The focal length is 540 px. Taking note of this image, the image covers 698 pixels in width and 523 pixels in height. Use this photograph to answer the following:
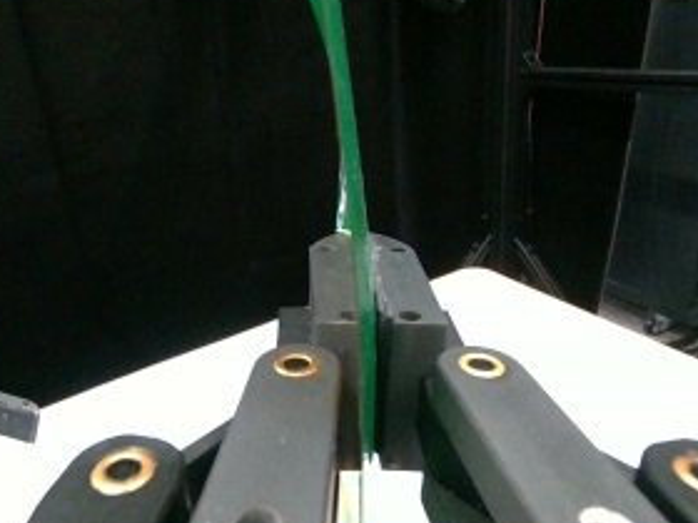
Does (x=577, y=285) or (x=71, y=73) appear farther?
(x=577, y=285)

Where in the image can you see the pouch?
(350, 197)

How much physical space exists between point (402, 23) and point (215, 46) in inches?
17.38

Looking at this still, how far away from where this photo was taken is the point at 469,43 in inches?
52.84

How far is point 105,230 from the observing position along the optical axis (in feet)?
3.354

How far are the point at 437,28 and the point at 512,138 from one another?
1.094 feet

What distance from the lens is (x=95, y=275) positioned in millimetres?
1036

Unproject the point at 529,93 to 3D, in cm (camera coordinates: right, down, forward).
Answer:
(44.4, -41.7, 137.2)

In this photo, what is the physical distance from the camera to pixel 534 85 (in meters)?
1.285

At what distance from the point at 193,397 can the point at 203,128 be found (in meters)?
0.755

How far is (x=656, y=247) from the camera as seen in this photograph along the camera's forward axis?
147.0cm

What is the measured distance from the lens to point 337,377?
7.1 cm

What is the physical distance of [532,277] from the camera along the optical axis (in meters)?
1.564

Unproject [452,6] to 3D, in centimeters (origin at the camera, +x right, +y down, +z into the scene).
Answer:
(23.0, -57.6, 123.5)

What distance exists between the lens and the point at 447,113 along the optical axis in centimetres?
137.5

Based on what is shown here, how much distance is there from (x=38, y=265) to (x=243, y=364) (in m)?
0.704

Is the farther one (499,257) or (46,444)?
(499,257)

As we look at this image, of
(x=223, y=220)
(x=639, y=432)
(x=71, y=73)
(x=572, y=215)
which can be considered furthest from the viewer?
(x=572, y=215)
